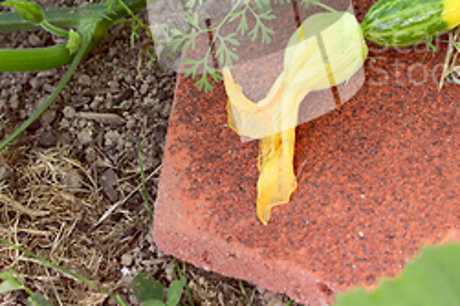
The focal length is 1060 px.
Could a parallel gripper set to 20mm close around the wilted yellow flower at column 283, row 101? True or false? False.
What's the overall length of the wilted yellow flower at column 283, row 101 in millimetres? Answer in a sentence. Lengthwise, the wilted yellow flower at column 283, row 101 comes in at around 91mm.
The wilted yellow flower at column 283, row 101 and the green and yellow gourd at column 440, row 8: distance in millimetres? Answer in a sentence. As the crow flies, the wilted yellow flower at column 283, row 101 to the green and yellow gourd at column 440, row 8 is 76mm.
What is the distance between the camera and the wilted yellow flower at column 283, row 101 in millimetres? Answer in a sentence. In camera coordinates, the wilted yellow flower at column 283, row 101 has a depth of 436mm.
